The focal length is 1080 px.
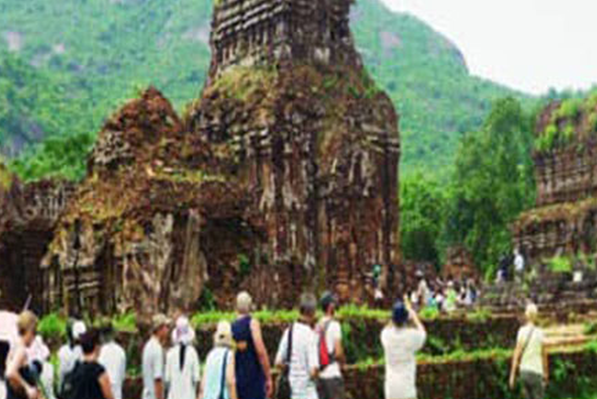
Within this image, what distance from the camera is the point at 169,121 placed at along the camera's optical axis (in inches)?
655

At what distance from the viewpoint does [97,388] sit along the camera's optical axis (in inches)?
282

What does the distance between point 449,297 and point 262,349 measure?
1886 cm

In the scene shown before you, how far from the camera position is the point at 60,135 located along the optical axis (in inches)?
2594

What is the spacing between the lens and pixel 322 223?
68.8 feet

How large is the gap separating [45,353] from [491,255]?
146ft

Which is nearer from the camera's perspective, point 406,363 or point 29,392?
point 29,392

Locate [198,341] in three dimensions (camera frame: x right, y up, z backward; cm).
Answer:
(-119, -170, -1299)

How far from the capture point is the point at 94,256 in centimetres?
1544

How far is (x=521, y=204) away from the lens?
5330 centimetres

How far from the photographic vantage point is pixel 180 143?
16.3 meters

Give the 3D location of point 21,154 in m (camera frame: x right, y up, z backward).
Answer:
(-16.37, 2.67, -64.20)

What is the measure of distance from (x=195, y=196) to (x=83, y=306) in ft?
7.73

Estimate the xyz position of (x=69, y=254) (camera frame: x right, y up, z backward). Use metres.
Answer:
(-3.33, -0.80, -15.86)

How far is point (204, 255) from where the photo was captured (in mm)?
15298

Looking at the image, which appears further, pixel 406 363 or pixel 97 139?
pixel 97 139

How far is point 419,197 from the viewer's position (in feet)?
188

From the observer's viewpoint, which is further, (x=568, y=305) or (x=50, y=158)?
(x=50, y=158)

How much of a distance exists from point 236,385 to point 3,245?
12.7m

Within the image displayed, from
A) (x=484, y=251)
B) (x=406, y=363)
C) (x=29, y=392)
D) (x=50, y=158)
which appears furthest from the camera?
(x=484, y=251)

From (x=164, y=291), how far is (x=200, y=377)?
420 centimetres

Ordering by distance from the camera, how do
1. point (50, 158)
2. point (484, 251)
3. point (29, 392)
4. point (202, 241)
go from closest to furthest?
point (29, 392), point (202, 241), point (50, 158), point (484, 251)

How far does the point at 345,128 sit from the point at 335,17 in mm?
2982
